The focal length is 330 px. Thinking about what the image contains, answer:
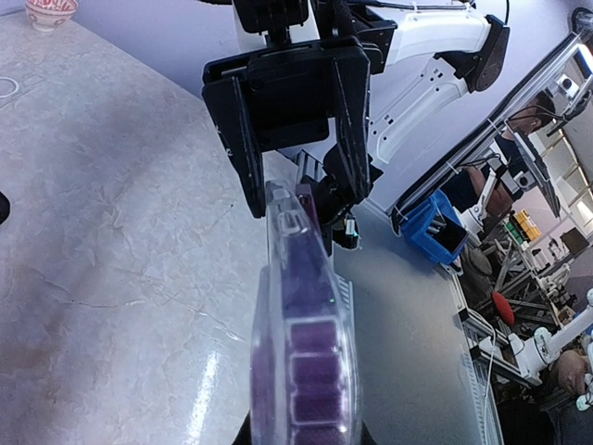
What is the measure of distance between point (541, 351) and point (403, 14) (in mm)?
925

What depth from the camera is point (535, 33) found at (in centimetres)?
51.1

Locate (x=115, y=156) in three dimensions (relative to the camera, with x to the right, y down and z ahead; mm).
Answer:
(-233, -85, 369)

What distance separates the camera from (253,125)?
0.20m

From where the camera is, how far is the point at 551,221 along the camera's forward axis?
3132mm

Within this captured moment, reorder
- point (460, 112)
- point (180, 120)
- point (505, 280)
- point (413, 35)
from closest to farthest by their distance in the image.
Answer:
point (413, 35) → point (180, 120) → point (460, 112) → point (505, 280)

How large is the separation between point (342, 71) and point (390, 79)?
0.51m

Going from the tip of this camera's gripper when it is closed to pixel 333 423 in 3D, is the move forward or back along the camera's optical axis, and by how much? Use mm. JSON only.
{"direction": "back", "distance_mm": 50}

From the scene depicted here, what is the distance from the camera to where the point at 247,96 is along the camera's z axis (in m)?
0.18

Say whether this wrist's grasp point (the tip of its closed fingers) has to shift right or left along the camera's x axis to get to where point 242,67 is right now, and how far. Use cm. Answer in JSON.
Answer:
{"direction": "left", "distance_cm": 3.5}

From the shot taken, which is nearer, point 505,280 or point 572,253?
point 572,253

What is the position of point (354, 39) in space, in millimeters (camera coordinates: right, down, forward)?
(35, -113, 178)

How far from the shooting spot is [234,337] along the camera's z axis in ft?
1.05

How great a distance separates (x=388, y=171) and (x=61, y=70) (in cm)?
71.5

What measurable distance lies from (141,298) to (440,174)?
692 millimetres

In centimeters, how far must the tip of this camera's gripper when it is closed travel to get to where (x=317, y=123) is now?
15.7

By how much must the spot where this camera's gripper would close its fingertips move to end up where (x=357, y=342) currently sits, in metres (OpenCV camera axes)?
(0.082, 0.116, 0.338)

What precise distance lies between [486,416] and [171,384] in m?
0.62

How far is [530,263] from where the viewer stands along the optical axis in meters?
3.07

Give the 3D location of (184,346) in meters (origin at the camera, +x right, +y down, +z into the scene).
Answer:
(-0.105, 0.115, 0.279)

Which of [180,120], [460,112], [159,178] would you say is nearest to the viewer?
[159,178]

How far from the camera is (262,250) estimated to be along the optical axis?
17.34 inches

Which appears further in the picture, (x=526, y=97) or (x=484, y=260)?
(x=484, y=260)

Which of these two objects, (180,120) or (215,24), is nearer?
(180,120)

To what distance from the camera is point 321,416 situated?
4.5 cm

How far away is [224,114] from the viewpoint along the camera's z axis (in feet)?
0.54

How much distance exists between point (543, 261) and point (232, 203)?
391.1 cm
